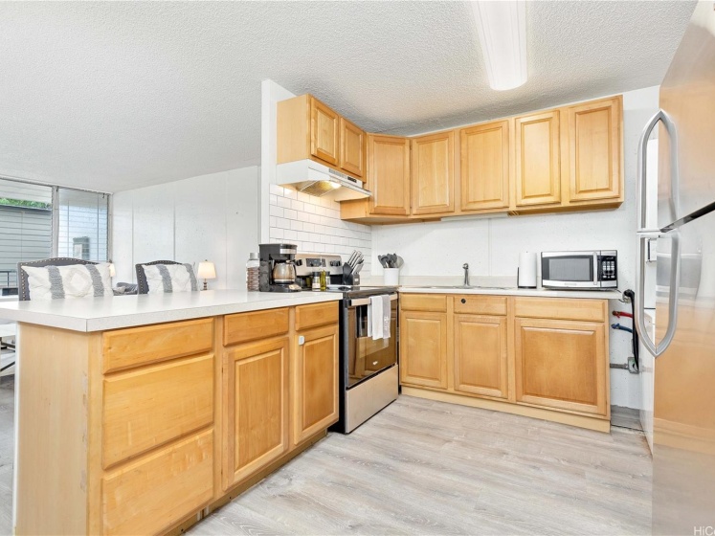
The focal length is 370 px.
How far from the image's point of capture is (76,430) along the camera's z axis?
1216 mm

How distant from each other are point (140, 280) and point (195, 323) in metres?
1.83

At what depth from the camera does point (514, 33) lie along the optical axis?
6.49 feet

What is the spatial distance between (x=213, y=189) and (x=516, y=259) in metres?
4.75

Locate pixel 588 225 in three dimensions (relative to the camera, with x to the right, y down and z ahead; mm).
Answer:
(1904, -351, 2997)

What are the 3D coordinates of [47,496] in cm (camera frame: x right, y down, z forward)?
(-106, 78, 132)

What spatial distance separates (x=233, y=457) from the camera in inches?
65.0

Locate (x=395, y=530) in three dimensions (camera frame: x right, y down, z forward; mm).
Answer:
(159, 1079, 1524)

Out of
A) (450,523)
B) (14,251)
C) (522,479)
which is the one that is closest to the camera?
(450,523)

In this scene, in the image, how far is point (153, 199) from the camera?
672cm

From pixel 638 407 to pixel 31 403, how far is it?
358 cm

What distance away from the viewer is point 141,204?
6883 mm

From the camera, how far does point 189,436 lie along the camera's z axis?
1.47 meters

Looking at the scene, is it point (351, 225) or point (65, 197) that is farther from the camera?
point (65, 197)

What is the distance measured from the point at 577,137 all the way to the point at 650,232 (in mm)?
2109

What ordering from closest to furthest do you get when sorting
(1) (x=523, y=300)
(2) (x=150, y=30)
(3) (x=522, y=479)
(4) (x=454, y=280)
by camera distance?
(3) (x=522, y=479) < (2) (x=150, y=30) < (1) (x=523, y=300) < (4) (x=454, y=280)

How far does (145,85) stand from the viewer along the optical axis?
3022 mm

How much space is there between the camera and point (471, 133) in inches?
124

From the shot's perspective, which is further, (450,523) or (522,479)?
(522,479)

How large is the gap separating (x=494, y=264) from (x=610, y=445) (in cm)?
163

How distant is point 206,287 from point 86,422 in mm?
4834

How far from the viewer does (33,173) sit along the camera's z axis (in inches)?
227
